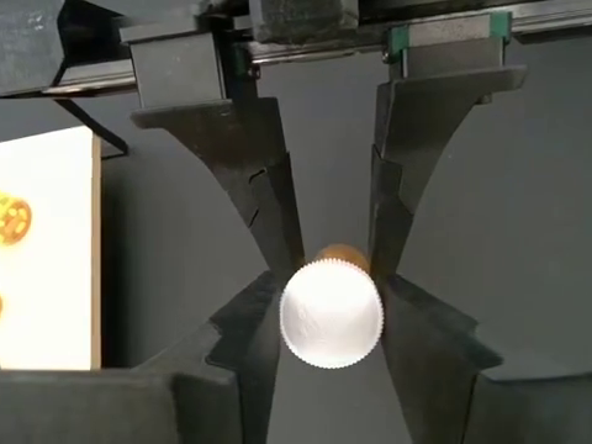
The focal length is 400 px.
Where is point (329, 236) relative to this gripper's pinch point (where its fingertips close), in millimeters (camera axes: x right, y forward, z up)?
(18, 202, 9)

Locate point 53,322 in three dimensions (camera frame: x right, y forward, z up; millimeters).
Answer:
(-173, 281, -72)

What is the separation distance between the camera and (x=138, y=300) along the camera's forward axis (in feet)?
1.062

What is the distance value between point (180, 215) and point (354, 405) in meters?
0.201

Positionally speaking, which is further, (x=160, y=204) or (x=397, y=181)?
(x=160, y=204)

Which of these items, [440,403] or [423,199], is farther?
[423,199]

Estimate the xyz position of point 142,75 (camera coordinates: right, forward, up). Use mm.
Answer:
(-39, 100, 37)

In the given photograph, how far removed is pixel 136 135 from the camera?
360 mm

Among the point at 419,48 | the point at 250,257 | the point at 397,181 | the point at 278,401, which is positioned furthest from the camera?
the point at 250,257

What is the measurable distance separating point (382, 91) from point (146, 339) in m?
0.285

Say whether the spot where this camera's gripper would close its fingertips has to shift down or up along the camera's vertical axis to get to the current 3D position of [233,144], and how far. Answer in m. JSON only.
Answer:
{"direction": "up", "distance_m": 0.041}

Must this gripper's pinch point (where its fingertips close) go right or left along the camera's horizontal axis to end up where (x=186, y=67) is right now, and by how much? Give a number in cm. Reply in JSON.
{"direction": "left", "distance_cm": 3.6}

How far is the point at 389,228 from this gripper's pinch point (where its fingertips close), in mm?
28

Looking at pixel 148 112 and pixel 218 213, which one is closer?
pixel 148 112

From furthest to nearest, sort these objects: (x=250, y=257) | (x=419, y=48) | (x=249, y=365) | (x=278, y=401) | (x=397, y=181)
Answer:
1. (x=250, y=257)
2. (x=278, y=401)
3. (x=397, y=181)
4. (x=419, y=48)
5. (x=249, y=365)

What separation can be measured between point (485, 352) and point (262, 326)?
3.9 cm

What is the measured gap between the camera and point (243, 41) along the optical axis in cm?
11.1

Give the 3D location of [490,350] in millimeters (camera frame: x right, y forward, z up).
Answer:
(31, 64, -21)

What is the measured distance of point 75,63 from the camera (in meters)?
0.105

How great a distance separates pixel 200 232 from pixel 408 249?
16.6 cm

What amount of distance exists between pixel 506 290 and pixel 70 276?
12.32 inches

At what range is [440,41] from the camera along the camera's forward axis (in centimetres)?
8.8

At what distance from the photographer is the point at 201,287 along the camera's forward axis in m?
0.318

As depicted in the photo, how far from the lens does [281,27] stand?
8.9cm

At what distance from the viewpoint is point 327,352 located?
0.335 feet

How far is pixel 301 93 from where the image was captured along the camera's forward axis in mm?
343

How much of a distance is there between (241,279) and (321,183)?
3.92 inches
